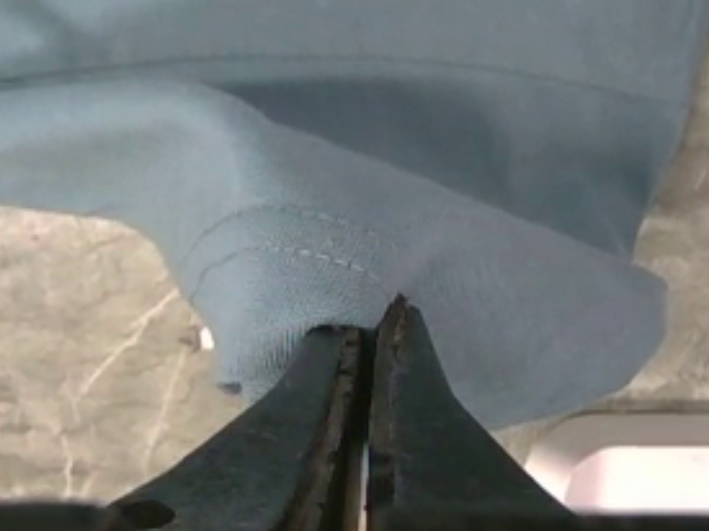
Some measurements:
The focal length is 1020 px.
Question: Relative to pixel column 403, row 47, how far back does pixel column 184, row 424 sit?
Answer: 4.6cm

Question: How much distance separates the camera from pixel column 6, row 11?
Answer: 26.6cm

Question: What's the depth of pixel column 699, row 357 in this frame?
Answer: 29.1cm

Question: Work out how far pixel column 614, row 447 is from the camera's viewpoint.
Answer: 28.2cm

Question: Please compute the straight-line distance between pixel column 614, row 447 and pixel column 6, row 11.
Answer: 20.2cm

